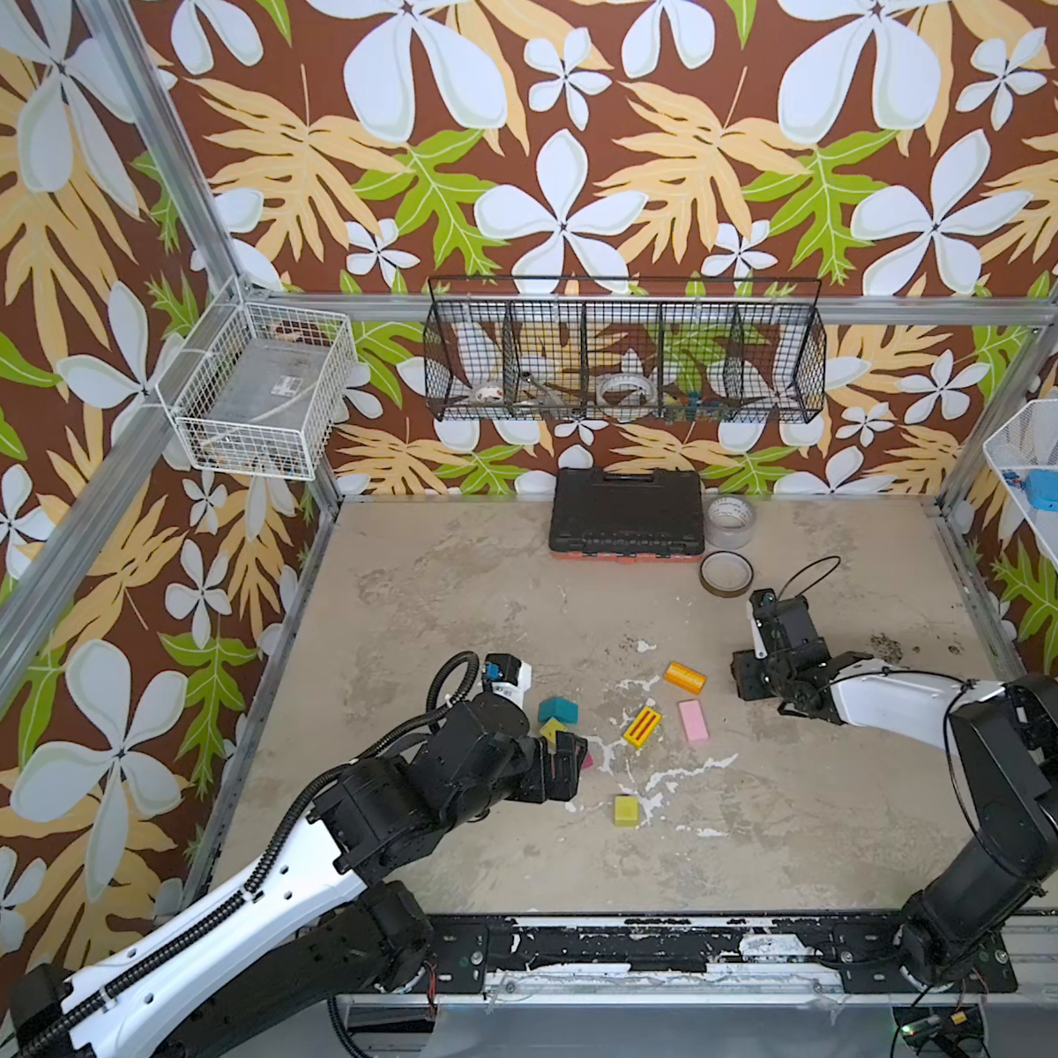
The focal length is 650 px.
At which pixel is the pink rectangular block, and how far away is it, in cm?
(696, 729), 93.5 cm
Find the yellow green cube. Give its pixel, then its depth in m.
(627, 813), 0.835 m
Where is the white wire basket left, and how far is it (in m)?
(258, 388), 0.874 m
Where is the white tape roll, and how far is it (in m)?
(625, 391), 1.008 m
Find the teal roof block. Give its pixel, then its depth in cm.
(567, 711), 95.4 cm
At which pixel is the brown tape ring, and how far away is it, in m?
(724, 572), 1.114 m
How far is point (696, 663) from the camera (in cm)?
99.1
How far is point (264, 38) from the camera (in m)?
0.713
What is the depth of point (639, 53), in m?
0.721
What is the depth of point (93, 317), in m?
0.686
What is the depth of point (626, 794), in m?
0.881
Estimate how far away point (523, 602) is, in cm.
107.6
